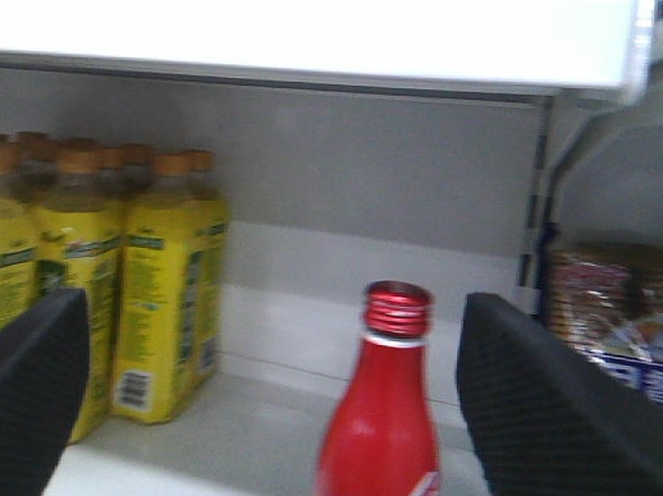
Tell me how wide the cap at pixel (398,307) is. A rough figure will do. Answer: 3 centimeters
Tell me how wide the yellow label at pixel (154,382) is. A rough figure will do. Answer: 6 centimeters
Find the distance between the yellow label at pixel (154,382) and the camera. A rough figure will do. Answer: 50 centimeters
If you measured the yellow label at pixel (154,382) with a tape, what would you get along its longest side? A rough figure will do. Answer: 17 centimeters
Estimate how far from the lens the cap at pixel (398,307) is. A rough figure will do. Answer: 26 centimeters
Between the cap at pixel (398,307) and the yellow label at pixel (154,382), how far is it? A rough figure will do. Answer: 30 centimeters
